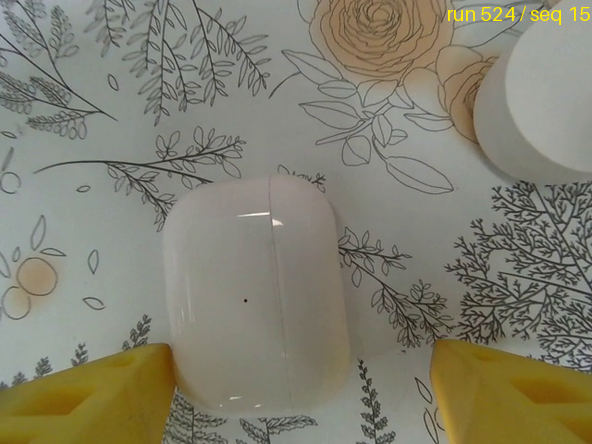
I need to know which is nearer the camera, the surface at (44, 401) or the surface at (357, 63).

The surface at (44, 401), it seems.

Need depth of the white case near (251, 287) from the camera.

Estimated at 3.4 inches.

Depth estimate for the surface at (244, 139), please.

I'd say 4.2 inches.

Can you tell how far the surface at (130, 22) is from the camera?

Approximately 4.4 inches.

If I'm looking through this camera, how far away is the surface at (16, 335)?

Somewhere near 4.2 inches.

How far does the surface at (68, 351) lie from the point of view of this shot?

I'd estimate 4.2 inches.

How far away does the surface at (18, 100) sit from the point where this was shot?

Around 4.4 inches.

